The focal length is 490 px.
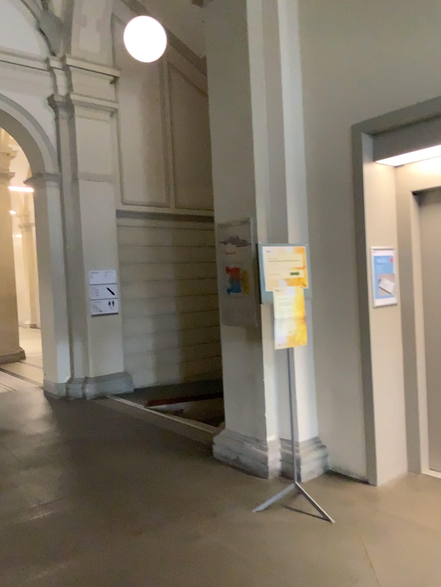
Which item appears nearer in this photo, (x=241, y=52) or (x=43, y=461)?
(x=241, y=52)

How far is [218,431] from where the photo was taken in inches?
194

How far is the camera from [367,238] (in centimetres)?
359

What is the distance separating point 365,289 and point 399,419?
111 centimetres

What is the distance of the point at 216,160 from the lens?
4.20 meters

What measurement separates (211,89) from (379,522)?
3522mm

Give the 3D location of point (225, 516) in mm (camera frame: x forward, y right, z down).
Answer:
(3285, 37, 1539)

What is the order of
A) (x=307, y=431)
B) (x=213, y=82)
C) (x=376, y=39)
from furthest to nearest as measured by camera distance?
1. (x=213, y=82)
2. (x=307, y=431)
3. (x=376, y=39)

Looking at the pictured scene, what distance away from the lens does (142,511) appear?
340 cm

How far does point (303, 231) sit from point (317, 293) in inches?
20.5

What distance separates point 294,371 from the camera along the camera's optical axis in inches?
154

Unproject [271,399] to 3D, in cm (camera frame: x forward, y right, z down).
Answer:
(391, 41, 90)

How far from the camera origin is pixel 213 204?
4.30 m

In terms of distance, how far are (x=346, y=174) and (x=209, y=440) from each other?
283 centimetres

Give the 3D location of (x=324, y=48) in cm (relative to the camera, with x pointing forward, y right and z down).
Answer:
(385, 82, -188)

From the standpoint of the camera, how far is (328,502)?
3.42m

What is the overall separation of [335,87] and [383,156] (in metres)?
0.69

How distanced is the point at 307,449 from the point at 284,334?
1.10m

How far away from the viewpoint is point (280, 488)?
366 cm

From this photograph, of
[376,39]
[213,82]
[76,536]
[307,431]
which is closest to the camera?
[76,536]

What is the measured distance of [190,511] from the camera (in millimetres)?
3377

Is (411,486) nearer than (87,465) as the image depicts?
Yes

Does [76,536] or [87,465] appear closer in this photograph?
[76,536]
